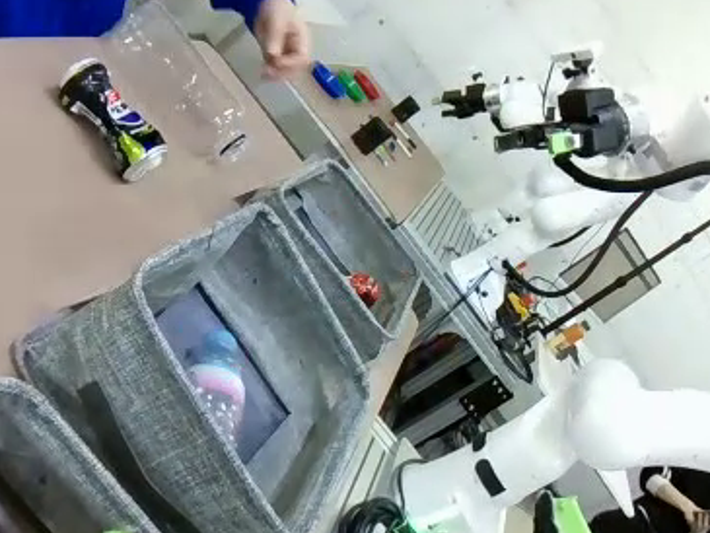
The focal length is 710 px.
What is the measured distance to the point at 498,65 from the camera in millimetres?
2996

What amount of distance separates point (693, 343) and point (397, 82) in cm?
185.3

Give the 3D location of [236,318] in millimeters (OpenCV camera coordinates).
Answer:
(-117, 50, 688)

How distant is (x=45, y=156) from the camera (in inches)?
24.10

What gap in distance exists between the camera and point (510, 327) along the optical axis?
2301 millimetres

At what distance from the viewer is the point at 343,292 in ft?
2.575

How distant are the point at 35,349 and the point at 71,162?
0.250 m

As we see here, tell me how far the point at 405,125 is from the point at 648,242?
3.881ft

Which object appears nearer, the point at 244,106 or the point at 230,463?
the point at 230,463

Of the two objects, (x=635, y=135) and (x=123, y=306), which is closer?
(x=123, y=306)

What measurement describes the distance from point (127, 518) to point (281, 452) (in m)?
0.273

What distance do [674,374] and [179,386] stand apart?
327.0 centimetres

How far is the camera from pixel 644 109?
884 mm

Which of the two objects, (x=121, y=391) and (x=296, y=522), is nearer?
(x=121, y=391)

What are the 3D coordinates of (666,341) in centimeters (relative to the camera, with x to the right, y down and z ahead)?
(149.5, 32.8, 315.4)

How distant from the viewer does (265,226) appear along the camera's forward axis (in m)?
0.669

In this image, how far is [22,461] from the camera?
1.215 feet

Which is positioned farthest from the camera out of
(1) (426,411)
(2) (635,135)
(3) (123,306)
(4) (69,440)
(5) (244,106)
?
(1) (426,411)

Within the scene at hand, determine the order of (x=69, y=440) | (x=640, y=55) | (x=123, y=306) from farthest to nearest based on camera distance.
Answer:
(x=640, y=55)
(x=123, y=306)
(x=69, y=440)

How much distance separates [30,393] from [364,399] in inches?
14.72

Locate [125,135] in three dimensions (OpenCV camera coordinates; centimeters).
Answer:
(-22.6, -13.5, 67.3)

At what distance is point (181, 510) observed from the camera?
1.426 ft

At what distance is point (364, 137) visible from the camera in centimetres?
236.8
